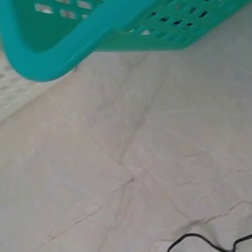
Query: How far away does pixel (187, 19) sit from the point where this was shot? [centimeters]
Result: 19.7 centimeters
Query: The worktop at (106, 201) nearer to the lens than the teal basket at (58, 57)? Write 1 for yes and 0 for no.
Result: 0
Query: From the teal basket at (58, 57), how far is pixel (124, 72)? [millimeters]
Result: 122 millimeters
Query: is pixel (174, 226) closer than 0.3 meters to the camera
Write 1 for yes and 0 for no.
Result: 1
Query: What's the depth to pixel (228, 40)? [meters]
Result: 0.227 meters
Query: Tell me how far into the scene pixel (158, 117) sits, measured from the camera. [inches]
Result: 10.1 inches
